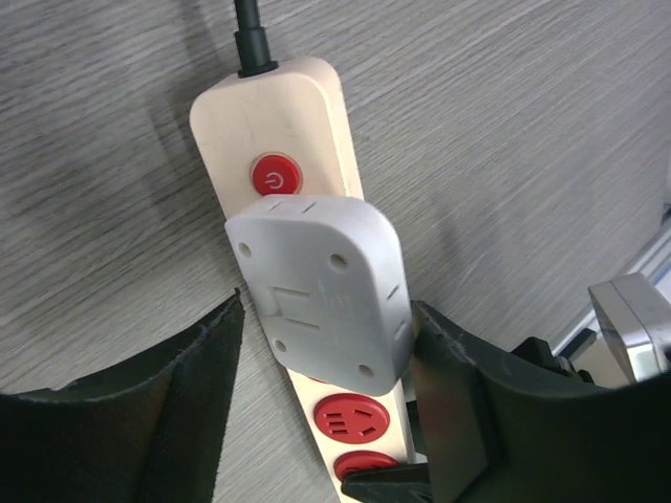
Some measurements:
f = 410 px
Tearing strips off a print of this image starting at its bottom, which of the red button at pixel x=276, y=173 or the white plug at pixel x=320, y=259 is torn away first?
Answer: the white plug
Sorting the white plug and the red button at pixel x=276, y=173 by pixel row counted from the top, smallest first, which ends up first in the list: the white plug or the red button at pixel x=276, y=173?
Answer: the red button
